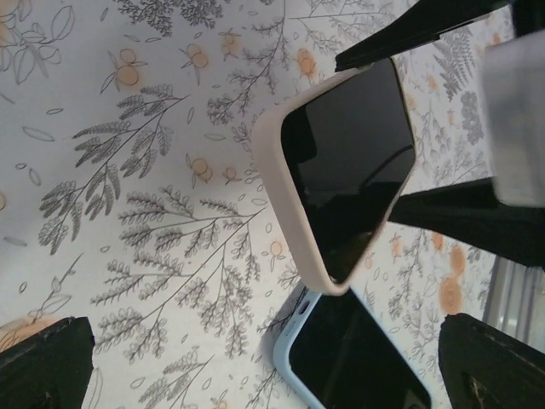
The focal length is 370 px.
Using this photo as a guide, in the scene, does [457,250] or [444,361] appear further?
[457,250]

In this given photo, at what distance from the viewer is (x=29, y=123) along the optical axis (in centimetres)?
15.8

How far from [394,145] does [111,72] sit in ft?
0.505

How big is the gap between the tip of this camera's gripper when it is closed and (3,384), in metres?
0.056

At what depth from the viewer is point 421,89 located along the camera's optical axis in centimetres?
37.9

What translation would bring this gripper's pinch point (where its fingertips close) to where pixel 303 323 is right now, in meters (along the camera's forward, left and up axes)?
(0.123, -0.020, -0.036)

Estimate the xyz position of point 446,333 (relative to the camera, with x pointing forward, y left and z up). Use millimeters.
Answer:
(92, -43, -32)

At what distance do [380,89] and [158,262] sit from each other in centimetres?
14.5

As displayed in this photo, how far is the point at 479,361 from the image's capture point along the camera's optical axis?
0.079m

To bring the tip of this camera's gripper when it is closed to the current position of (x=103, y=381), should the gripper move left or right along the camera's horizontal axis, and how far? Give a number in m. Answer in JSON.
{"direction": "left", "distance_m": 0.073}

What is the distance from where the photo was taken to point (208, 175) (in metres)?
0.210

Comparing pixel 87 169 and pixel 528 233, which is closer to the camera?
pixel 528 233

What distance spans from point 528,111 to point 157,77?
0.174 meters

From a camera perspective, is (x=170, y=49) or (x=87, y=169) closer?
(x=87, y=169)

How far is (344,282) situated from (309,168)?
1.82 inches

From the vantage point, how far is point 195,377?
7.35 inches

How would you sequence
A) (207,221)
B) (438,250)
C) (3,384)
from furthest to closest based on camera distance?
(438,250)
(207,221)
(3,384)

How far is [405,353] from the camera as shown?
0.969 feet

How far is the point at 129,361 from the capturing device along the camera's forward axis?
0.168 metres

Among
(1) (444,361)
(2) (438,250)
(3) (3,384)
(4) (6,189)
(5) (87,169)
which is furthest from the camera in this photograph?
(2) (438,250)

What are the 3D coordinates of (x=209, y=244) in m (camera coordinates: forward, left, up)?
(0.204, 0.035, -0.022)

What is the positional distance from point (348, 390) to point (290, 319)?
0.207ft

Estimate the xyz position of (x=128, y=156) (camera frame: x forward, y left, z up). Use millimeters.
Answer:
(183, 73, 24)

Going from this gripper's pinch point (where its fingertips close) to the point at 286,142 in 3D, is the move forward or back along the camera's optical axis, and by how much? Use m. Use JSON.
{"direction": "forward", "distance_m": 0.030}

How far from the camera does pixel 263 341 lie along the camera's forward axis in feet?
0.708

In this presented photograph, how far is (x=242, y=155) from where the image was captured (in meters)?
0.227

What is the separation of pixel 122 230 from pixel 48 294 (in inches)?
1.64
